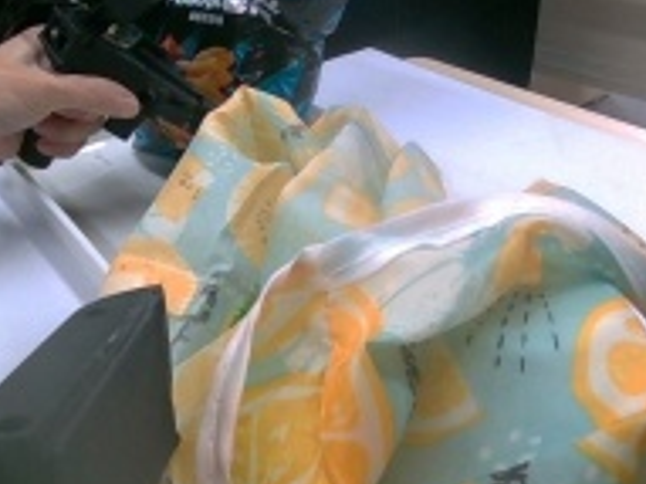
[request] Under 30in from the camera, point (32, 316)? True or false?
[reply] true
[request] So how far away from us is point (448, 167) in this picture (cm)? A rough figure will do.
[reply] 54cm
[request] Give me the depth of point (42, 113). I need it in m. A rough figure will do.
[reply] 0.45m
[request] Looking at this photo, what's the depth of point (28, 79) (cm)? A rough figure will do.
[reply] 44cm
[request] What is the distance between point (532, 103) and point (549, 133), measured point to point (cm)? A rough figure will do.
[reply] 6cm
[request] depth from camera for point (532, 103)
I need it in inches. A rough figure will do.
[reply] 25in
